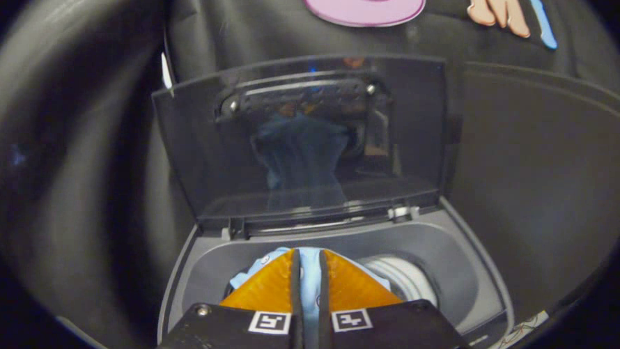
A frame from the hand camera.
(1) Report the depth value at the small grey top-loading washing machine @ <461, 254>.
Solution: 19.6 cm.
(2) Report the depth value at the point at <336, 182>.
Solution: 27.9 cm.
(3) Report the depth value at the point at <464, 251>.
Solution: 19.4 cm.
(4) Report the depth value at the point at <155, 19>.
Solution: 24.7 cm.
